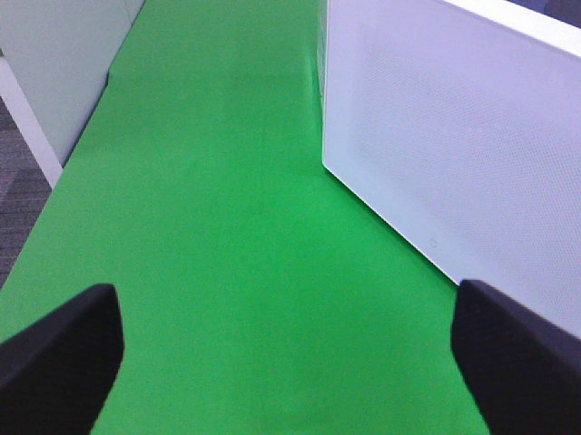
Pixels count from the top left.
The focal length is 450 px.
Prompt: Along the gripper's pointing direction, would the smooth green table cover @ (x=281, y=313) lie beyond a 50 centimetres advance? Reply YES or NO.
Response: NO

